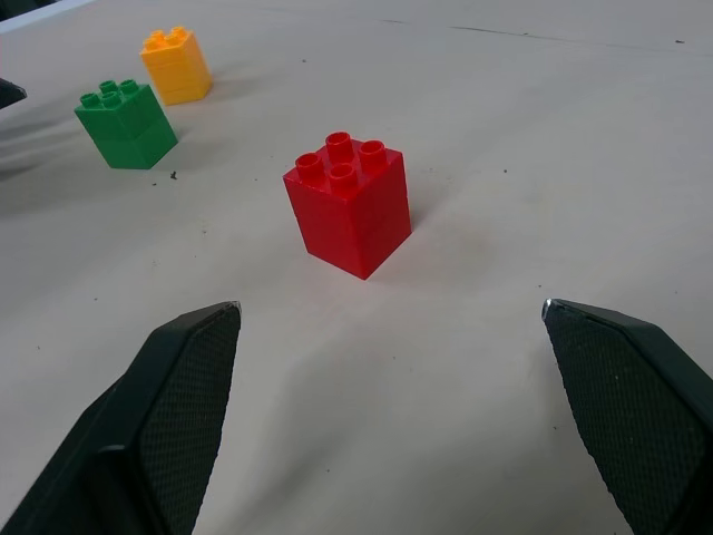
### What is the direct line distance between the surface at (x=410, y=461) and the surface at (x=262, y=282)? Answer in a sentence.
They're about 87 mm apart.

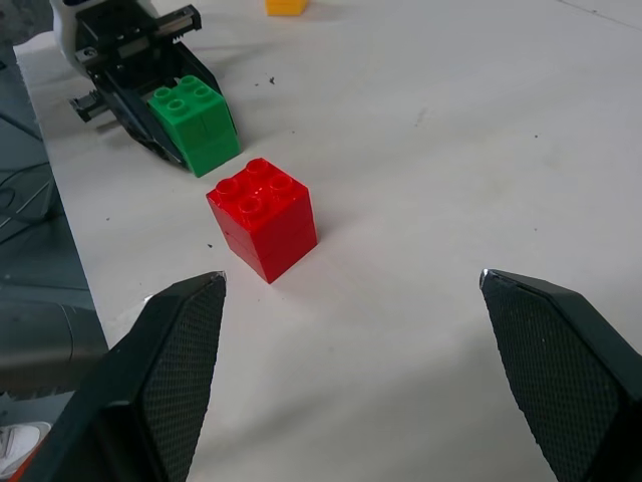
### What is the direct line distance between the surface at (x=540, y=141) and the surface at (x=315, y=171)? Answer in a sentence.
They're about 119 mm apart.

